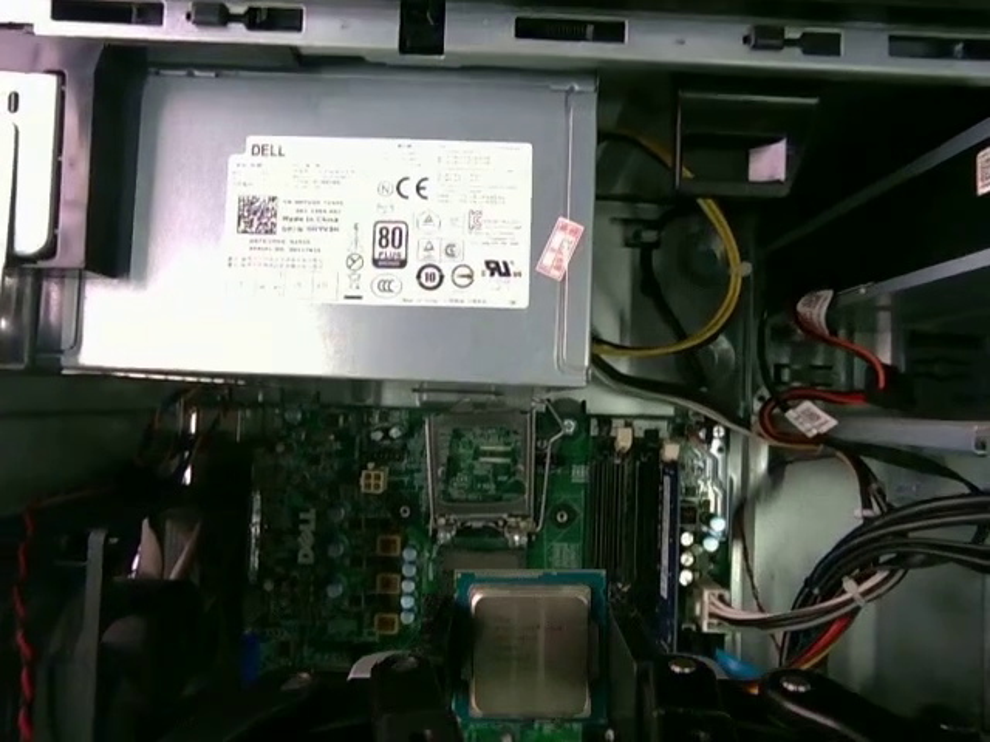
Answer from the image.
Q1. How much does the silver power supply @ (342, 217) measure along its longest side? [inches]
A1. Estimated 4.6 in.

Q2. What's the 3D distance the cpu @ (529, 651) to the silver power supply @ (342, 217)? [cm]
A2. It comes to 11.8 cm.

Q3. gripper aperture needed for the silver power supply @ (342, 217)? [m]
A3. That'd be about 0.078 m.

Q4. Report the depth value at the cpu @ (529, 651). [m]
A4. Depth: 0.149 m.

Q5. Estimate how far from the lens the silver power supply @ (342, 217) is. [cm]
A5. Roughly 15.5 cm from the viewpoint.

